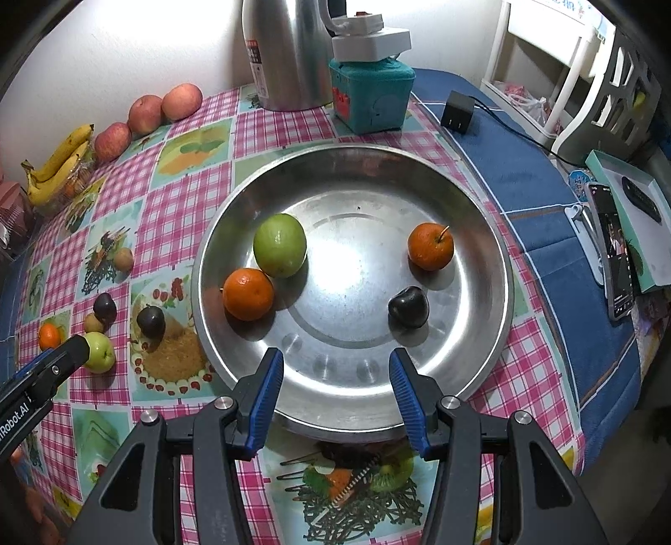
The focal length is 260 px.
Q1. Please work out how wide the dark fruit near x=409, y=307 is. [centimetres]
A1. 2.5 centimetres

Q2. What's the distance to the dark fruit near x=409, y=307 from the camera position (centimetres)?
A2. 16.0 centimetres

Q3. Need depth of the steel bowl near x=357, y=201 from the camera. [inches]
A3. 8.5 inches

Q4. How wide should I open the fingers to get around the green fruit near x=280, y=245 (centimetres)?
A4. 3.6 centimetres

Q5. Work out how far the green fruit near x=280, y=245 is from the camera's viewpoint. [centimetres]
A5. 16.5 centimetres

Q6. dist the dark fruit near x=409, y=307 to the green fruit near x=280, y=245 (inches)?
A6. 3.6 inches

